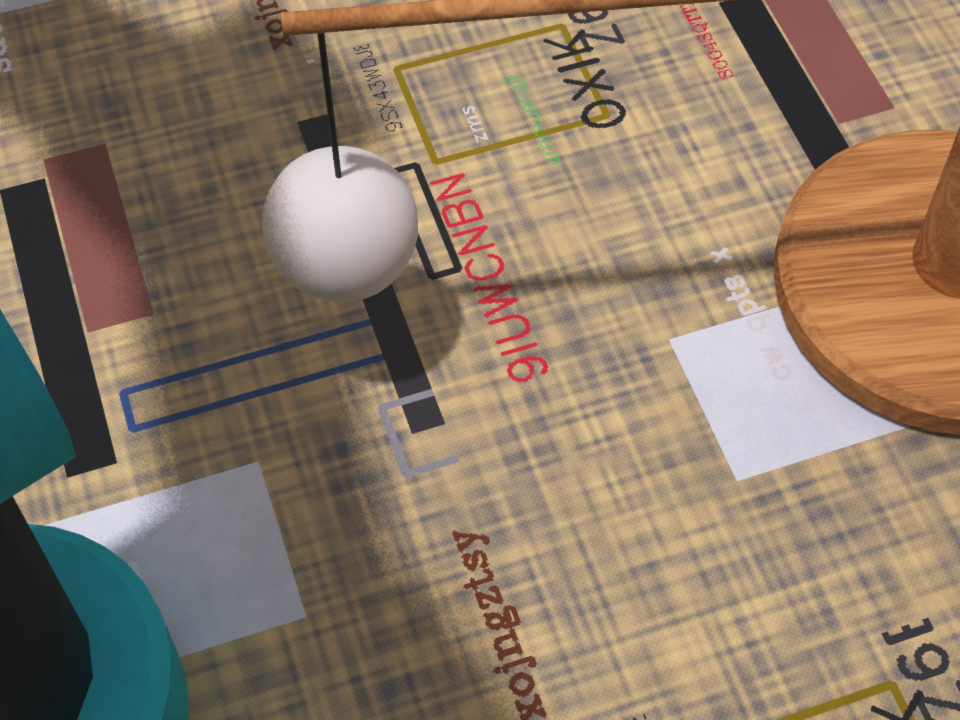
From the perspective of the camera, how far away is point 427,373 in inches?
17.88

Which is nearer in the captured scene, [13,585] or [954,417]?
[13,585]

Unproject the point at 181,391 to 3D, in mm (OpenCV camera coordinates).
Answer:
(-84, 9, 451)

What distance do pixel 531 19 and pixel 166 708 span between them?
26.1 cm

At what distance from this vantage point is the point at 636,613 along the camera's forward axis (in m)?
0.42

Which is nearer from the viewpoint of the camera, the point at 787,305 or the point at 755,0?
the point at 787,305

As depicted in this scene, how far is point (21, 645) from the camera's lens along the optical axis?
0.32m

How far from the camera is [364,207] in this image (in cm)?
39.4

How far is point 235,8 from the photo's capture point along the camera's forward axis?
52.8 centimetres

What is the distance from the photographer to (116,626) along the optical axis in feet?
1.24

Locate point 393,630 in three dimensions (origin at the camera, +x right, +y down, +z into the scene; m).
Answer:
(-0.022, 0.069, 0.413)

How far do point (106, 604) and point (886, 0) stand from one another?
1.050 ft

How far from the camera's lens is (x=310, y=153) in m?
0.41

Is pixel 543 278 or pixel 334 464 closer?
pixel 334 464

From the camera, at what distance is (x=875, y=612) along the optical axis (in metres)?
0.42

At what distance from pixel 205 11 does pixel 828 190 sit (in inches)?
8.28

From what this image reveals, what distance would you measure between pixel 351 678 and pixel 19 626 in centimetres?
10.9
